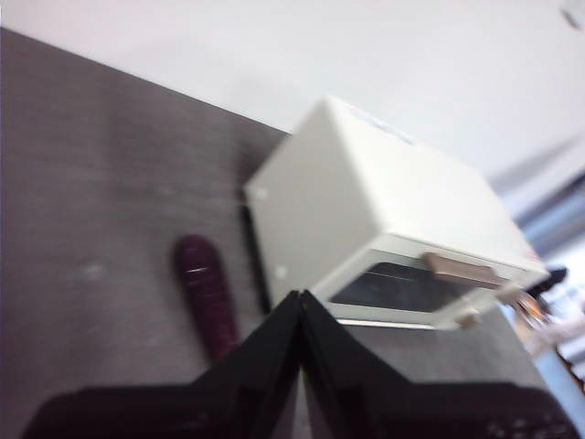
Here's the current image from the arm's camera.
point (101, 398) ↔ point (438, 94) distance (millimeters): 901
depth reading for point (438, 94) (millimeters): 853
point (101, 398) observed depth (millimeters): 55
